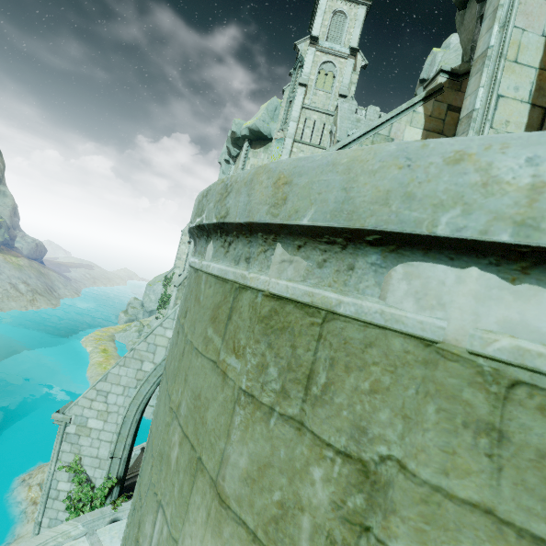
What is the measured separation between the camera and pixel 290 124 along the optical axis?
94.4ft

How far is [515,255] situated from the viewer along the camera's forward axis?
660mm

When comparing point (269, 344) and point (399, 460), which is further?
point (269, 344)

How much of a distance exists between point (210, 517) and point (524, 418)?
3.69 feet

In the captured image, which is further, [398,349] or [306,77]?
[306,77]

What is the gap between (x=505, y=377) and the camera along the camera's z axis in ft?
2.21

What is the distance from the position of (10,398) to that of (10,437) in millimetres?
7702

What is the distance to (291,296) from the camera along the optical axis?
1.05 m

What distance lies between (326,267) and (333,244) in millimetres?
87

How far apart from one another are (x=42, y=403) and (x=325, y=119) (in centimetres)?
3451

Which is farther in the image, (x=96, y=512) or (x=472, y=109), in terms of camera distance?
(x=96, y=512)

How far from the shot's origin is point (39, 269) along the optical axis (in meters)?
50.6

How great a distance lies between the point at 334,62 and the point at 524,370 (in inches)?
1428

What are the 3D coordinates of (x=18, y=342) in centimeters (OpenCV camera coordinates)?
(-3132, 854, 3589)

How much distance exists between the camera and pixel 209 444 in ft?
4.09

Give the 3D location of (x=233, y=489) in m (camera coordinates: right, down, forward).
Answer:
(-0.14, 0.80, 1.08)

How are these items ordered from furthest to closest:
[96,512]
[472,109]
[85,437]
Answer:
[85,437] → [96,512] → [472,109]

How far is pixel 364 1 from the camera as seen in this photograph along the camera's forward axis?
30259 millimetres

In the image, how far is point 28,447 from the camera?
1676 cm

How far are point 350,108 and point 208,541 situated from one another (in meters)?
32.9

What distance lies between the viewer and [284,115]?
29930 mm

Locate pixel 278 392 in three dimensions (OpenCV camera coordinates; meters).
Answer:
(0.02, 0.42, 1.03)

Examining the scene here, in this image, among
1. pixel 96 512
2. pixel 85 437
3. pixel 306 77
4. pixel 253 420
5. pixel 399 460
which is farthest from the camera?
pixel 306 77
